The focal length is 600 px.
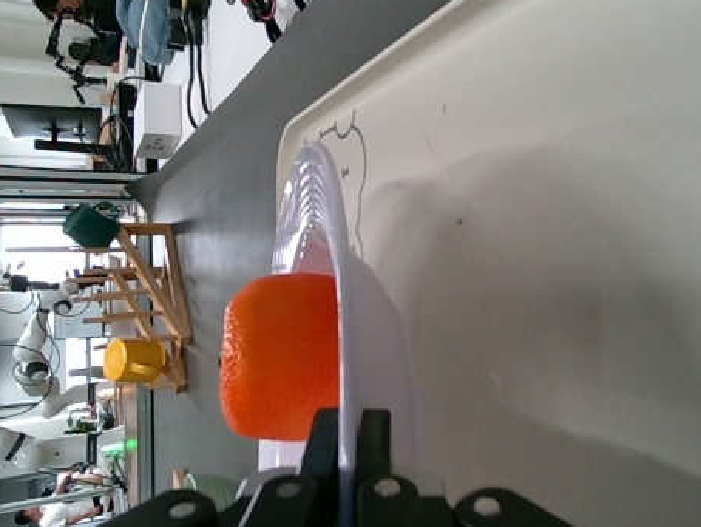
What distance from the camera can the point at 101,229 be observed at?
1.07 metres

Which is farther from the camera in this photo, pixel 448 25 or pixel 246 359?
pixel 448 25

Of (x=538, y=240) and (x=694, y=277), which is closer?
(x=694, y=277)

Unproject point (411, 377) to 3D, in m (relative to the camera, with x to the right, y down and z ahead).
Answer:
(0.018, 0.033, 0.176)

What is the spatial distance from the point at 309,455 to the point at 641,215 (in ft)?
0.34

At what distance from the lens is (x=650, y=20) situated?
14.8 cm

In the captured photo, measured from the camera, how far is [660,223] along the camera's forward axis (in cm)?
14.8

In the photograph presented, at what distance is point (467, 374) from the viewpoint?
227 mm

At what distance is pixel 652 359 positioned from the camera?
15.1 centimetres

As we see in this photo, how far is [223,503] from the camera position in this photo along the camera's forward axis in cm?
52.6

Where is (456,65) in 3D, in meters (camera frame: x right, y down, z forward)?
(0.042, -0.078, 0.230)

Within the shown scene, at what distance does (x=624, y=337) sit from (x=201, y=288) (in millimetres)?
696

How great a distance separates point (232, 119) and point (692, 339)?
0.55m

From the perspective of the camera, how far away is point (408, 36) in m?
0.26

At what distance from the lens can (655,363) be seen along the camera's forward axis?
15.0 cm

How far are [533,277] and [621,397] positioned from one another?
4.7 cm

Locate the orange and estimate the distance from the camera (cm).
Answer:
[280, 357], 20.7 cm

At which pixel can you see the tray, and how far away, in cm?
[623, 176], 15.8 cm

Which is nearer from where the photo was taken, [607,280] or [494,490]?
[494,490]
